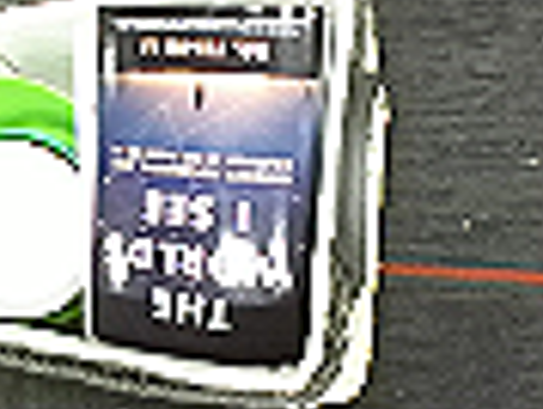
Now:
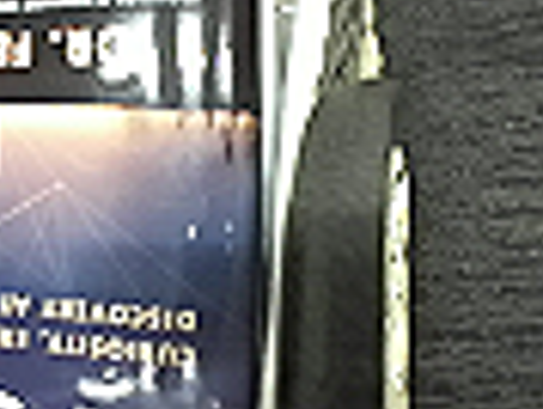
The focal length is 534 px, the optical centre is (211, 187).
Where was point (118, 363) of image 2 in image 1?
[260, 183]
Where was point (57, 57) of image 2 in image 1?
[235, 53]
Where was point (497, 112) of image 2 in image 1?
[442, 69]
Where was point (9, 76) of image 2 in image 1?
[212, 60]
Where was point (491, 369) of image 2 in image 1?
[423, 213]
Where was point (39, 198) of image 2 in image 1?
[225, 113]
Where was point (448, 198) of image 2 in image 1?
[409, 120]
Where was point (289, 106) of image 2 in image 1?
[332, 77]
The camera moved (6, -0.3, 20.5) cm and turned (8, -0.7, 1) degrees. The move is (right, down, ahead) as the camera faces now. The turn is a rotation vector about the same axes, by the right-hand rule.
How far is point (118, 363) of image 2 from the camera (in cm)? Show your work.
In image 1: (260, 183)
Lens distortion: small
Corrected for the turn = (260, 183) rotated by (-8, 0.7, -1) degrees = (268, 257)
Shift in x = 268 - 118 = 150 px
Pixels from centre = 268 - 211 = 57 px
Depth = (focal length × move right - pixels from centre × move ahead) / shift = (534 × 6 - 57 × 20.5) / 150 = (3204 - 1168.5) / 150 = 2035.5 / 150 = 13.6 cm
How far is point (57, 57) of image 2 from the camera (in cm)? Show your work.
In image 1: (235, 53)
Lens distortion: small
Corrected for the turn = (235, 53) rotated by (-8, 0.7, -1) degrees = (239, 130)
Shift in x = 239 - 57 = 182 px
Pixels from centre = 239 - 211 = 28 px
Depth = (focal length × move right - pixels from centre × move ahead) / shift = (534 × 6 - 28 × 20.5) / 182 = (3204 - 574) / 182 = 2630 / 182 = 14.5 cm
